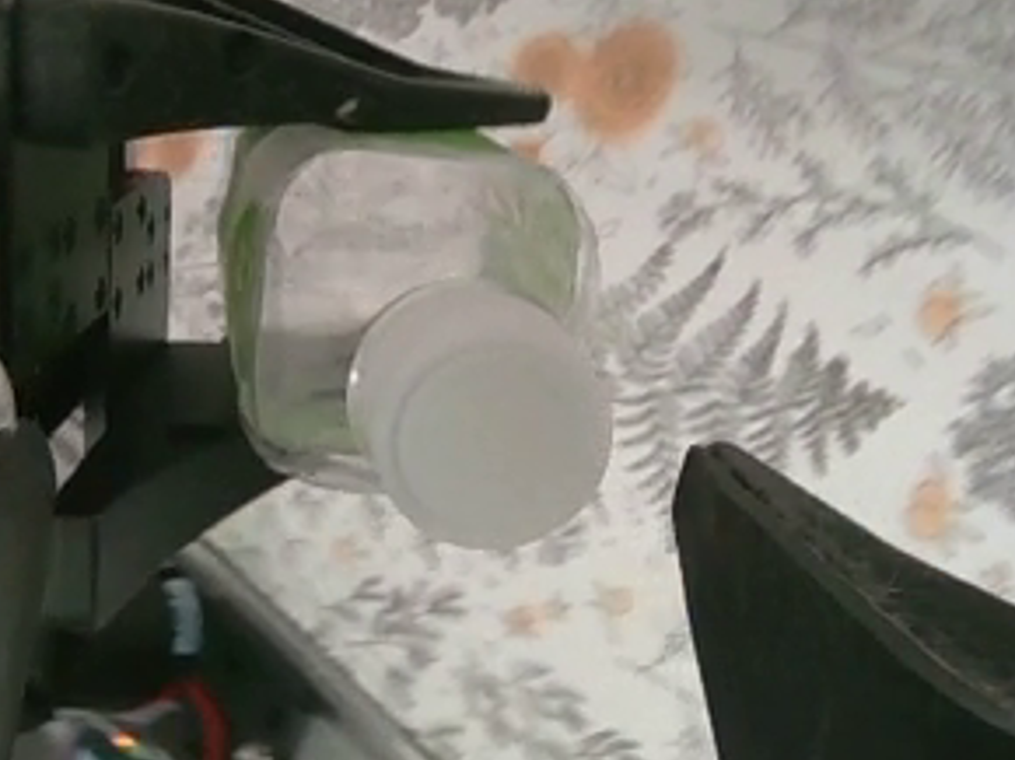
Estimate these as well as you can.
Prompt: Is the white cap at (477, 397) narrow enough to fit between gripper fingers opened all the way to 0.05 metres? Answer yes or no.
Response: yes

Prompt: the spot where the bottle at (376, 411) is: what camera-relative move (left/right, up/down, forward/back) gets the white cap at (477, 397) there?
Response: 0.013 metres to the left, 0.002 metres down, 0.004 metres forward

